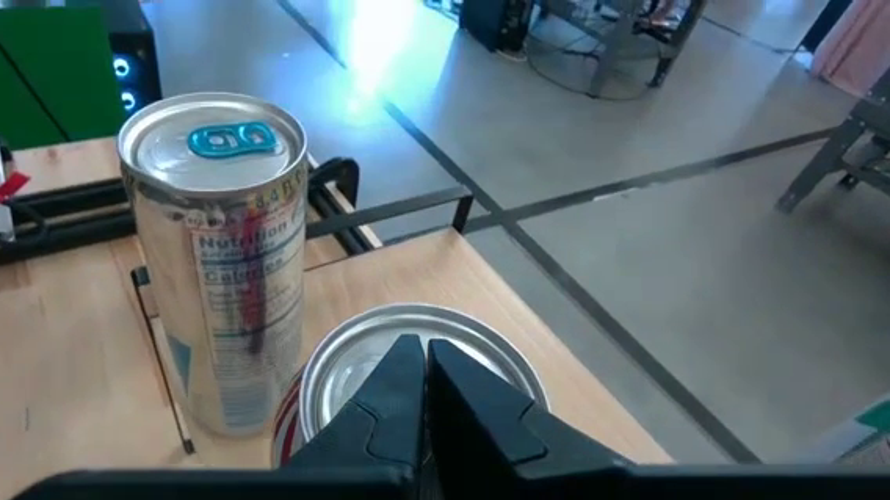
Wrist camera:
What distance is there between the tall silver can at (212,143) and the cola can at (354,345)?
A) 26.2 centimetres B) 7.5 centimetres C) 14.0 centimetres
B
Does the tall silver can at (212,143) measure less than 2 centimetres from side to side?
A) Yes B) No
B
